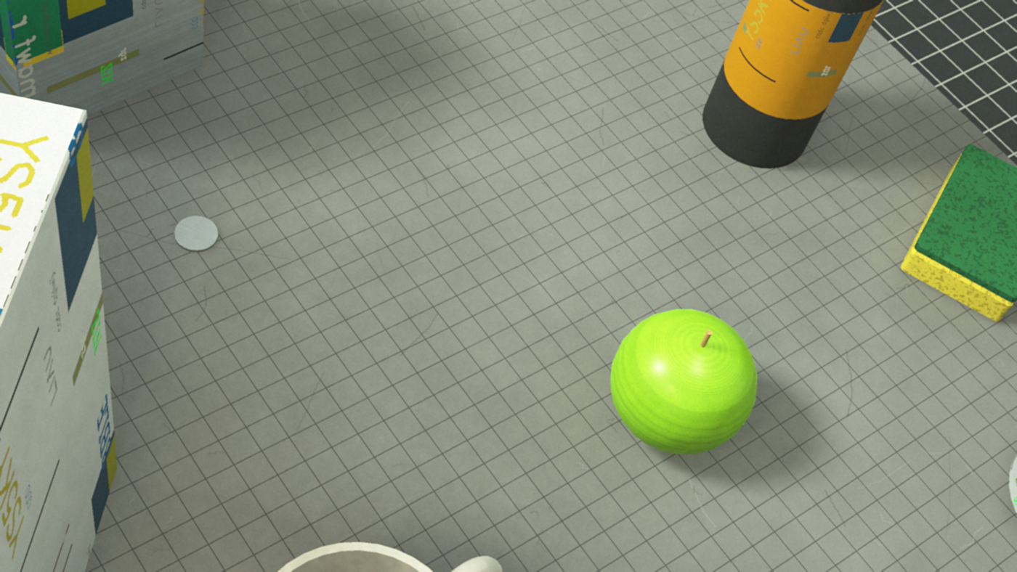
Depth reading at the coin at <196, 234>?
67.5 cm
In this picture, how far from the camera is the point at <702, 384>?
61.0 cm
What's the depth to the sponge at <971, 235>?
73.5 cm
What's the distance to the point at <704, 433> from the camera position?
61.7 cm
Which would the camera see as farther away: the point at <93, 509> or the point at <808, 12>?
the point at <808, 12>
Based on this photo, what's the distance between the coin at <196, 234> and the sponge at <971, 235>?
39.1 cm
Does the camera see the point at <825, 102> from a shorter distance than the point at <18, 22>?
no
